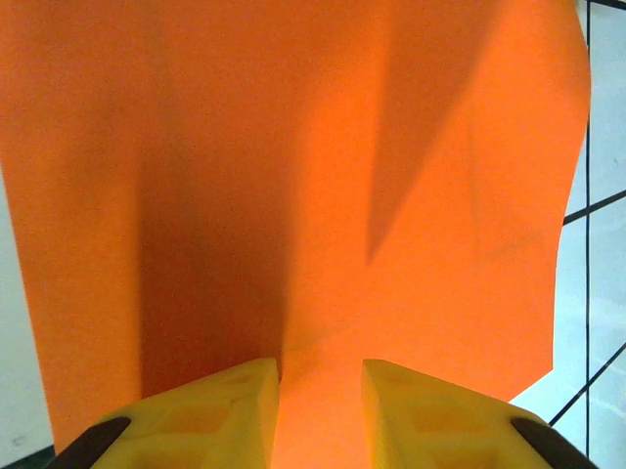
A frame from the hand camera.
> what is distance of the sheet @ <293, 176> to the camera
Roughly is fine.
95 millimetres
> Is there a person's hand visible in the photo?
No, none is visible.
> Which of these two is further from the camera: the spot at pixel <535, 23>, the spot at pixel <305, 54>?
the spot at pixel <535, 23>
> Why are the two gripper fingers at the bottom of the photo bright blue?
The gripper fingers are yellow, not blue.
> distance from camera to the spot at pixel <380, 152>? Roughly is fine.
111 millimetres
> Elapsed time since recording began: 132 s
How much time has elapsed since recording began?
132 seconds
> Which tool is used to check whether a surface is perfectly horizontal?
A spirit level
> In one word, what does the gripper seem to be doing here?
Grasping
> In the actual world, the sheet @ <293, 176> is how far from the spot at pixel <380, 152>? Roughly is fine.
30 millimetres
